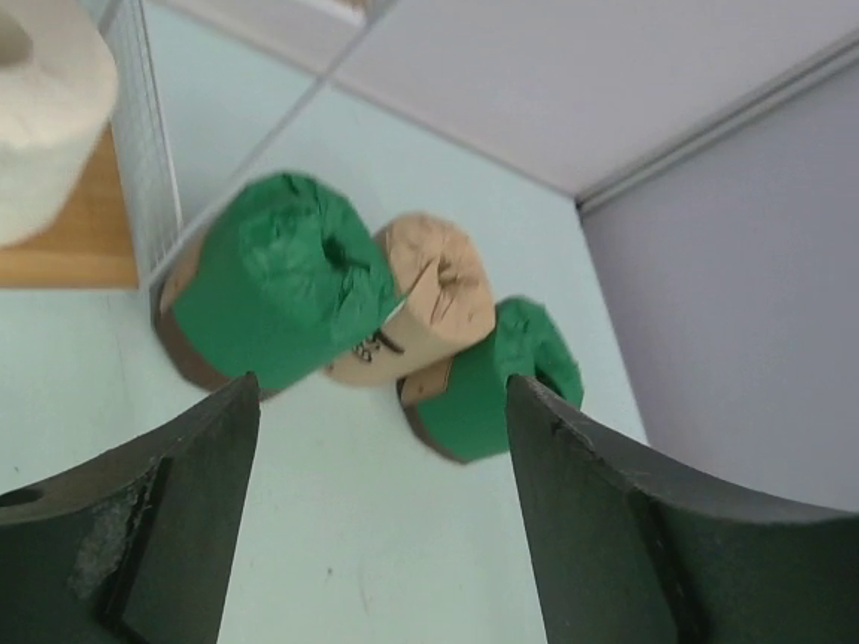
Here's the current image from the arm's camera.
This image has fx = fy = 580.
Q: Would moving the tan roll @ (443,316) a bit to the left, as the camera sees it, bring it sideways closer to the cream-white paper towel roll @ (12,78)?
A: yes
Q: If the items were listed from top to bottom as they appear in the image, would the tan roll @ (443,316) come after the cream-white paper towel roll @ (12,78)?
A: yes
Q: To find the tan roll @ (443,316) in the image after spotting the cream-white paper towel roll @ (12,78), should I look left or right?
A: right
